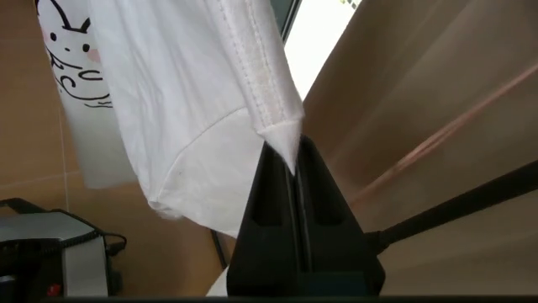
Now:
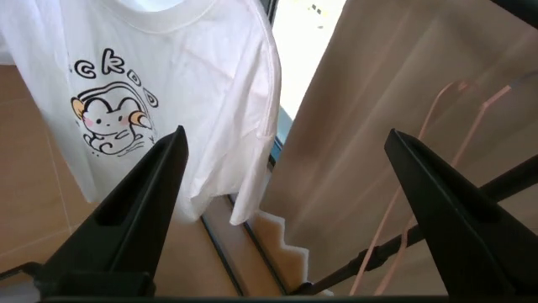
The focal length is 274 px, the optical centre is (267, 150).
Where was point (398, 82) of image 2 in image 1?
[435, 49]
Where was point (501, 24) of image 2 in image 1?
out of view
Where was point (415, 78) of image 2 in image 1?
[457, 45]
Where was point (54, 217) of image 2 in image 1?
[54, 159]
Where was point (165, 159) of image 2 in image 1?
on the gripper
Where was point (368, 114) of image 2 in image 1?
[393, 87]
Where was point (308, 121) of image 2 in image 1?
[325, 93]
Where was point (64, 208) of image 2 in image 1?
[65, 152]
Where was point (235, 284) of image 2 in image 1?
[224, 256]
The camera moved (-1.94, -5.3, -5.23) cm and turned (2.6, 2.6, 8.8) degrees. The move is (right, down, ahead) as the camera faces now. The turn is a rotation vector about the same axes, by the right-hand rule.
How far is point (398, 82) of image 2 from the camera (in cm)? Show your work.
Same point in image 1: (435, 49)
Lens distortion: small
Without the rotation = (435, 49) rotated by (-2.6, -2.6, -8.8) degrees = (400, 43)
Shift in y = 43 − 82 = -39 px
Pixels from centre = 43 − 150 = -107 px
Depth = (focal length × move down − pixels from centre × move ahead) ÷ shift = (274 × (-5.3) − (-107) × (-5.23)) ÷ (-39) = (-1452.2 − 559.61) ÷ (-39) = -2011.81 ÷ (-39) = 51.6 cm
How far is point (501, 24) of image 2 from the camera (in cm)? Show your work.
Same point in image 1: out of view, so can't triangulate
Depth by eye ≈ 36.6 cm
